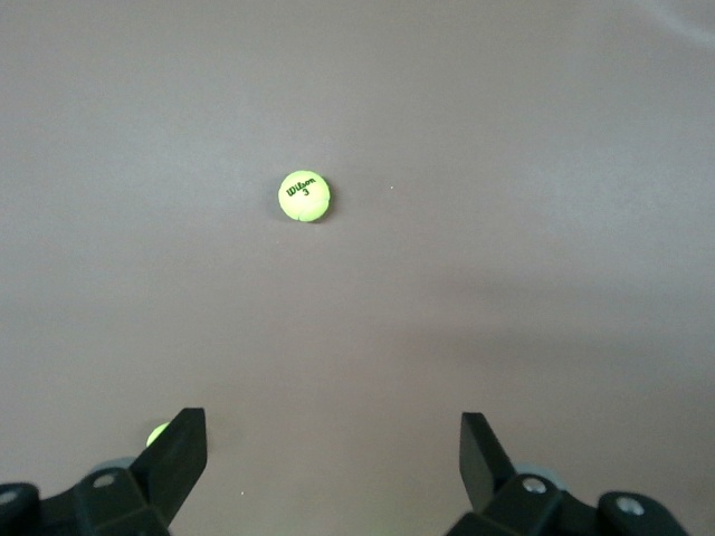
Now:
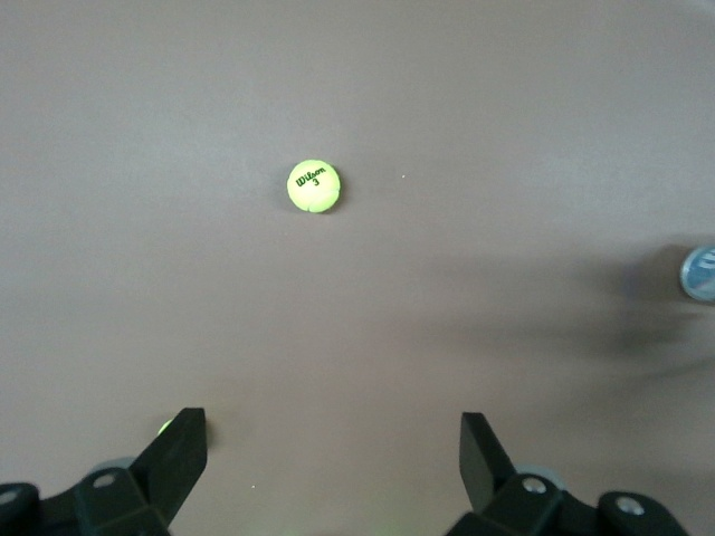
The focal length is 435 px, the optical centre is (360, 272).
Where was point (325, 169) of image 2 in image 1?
[315, 179]
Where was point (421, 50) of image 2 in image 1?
[409, 67]
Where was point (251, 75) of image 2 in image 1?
[245, 89]
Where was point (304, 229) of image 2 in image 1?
[295, 238]
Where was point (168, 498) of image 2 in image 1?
on the gripper
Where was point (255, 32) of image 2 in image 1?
[249, 49]
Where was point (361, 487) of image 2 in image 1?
[349, 493]
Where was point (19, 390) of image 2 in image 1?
[11, 395]
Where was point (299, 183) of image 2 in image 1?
[290, 193]
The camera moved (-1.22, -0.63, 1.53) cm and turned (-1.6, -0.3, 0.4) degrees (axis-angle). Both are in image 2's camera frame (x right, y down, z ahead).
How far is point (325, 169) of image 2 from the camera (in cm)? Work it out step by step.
Match in image 1: (315, 179)
Lens distortion: small
With the camera's turn undone = (315, 179) rotated by (1.6, 0.3, -0.4) degrees = (316, 167)
Disparity in x = 316 − 325 = -9 px, too small to triangulate
Estimated depth ≈ 54.9 cm
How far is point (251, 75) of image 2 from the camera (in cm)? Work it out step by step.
Match in image 1: (245, 89)
Lens distortion: small
With the camera's turn undone = (245, 89) rotated by (1.6, 0.3, -0.4) degrees = (245, 76)
Disparity in x = 245 − 251 = -6 px, too small to triangulate
Estimated depth ≈ 58.2 cm
